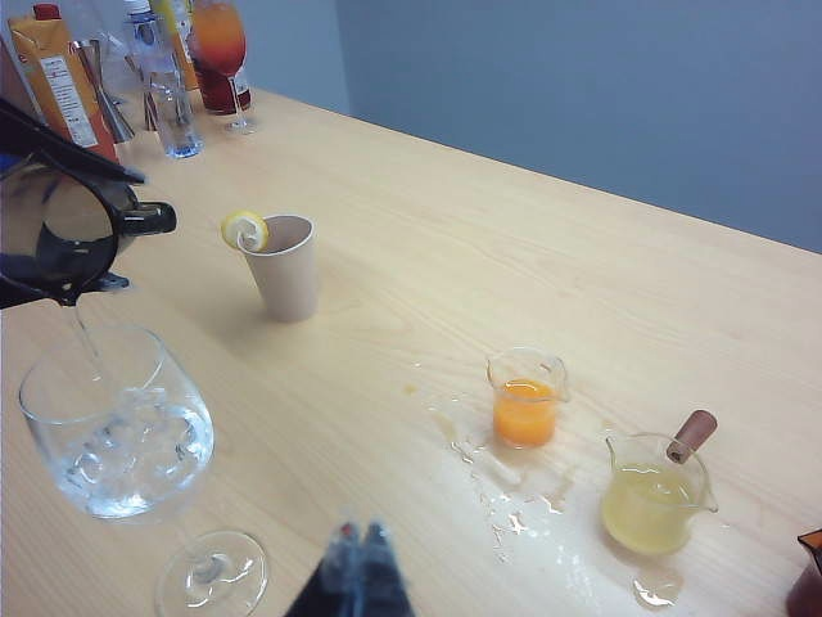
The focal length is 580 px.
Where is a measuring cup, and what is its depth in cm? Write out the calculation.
Position in the image: (655, 494)
Edge pixels: (605, 494), (712, 494)
Size in pixels = 712 - 605 = 107 px
Actual size ≈ 7.7 cm
Distance from the camera = focal length * actual size / size in pixels = 580 * 7.7 / 107 = 41.7 cm
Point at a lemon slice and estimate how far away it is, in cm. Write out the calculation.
Position in the image: (244, 228)
Edge pixels: (221, 230), (267, 230)
Size in pixels = 267 - 221 = 46 px
Actual size ≈ 4.5 cm
Distance from the camera = focal length * actual size / size in pixels = 580 * 4.5 / 46 = 56.7 cm
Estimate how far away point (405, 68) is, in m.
1.66
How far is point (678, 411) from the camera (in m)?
0.49
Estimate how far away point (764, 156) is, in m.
1.19
